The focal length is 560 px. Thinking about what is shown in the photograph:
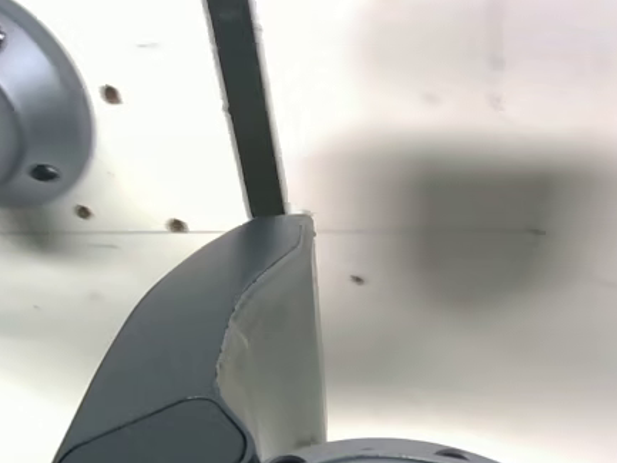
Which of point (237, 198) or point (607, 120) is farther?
point (237, 198)

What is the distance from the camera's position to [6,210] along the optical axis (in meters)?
0.299

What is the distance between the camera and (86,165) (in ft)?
0.896

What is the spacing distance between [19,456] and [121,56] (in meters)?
0.357

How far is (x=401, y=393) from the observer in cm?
32.3

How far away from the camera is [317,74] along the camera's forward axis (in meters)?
0.234

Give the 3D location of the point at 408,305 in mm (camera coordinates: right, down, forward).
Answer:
(52, 39, 289)

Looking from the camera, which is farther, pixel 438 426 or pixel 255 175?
pixel 438 426

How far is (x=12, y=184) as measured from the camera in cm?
26.3

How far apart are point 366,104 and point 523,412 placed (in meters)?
0.203

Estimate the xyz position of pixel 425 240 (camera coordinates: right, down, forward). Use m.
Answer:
(0.056, 0.004, 0.267)

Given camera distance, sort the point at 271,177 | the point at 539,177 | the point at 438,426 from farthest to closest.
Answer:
1. the point at 438,426
2. the point at 271,177
3. the point at 539,177

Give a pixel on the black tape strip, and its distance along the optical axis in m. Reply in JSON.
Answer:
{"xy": [241, 71], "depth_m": 0.238}

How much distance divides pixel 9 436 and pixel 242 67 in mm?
360

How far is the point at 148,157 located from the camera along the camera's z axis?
0.268m

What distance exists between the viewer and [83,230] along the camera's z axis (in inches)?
11.71

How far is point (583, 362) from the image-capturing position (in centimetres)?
28.9

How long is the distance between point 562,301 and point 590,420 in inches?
3.57
